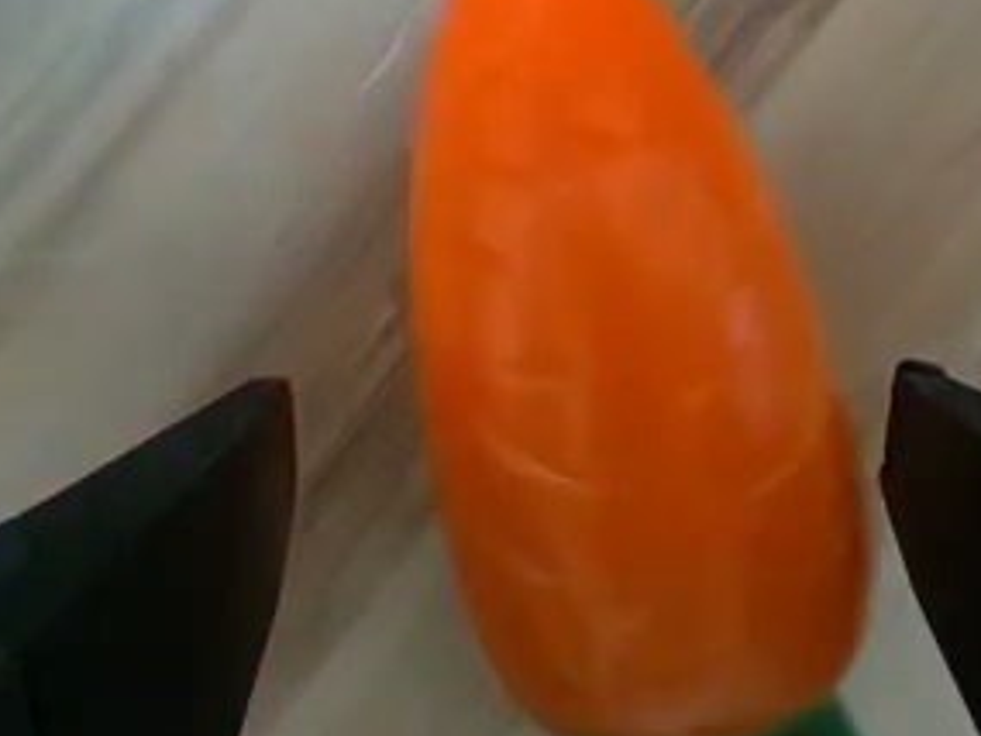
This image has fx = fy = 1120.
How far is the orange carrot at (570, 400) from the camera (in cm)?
9.9
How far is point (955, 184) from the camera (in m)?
0.13
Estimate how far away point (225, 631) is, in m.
0.09
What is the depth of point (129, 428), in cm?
12.1
